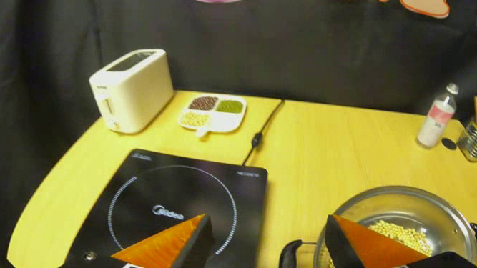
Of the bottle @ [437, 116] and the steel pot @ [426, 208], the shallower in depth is the steel pot.
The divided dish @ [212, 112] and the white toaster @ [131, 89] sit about 0.204 m from each other.
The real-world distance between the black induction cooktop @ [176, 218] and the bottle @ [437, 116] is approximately 0.544 m.
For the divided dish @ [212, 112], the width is 0.159 m.
